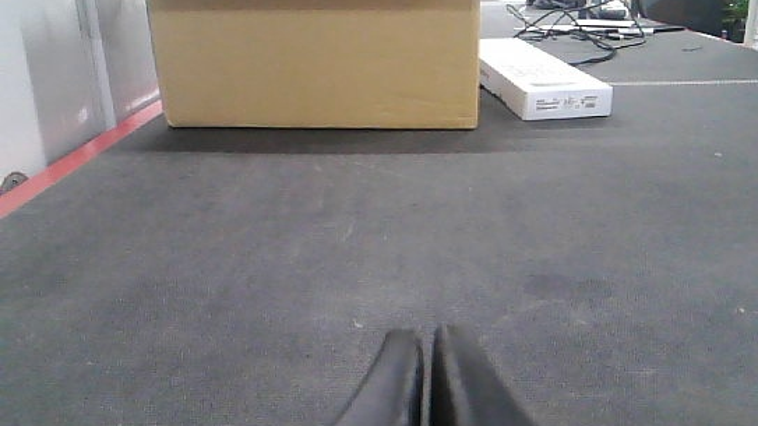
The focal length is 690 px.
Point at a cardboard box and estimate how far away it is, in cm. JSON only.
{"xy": [274, 37], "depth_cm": 94.3}
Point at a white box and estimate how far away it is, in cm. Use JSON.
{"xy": [535, 84], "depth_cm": 108.1}
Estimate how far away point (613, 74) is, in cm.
139.6
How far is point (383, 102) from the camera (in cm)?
98.1
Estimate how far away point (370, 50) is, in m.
0.950
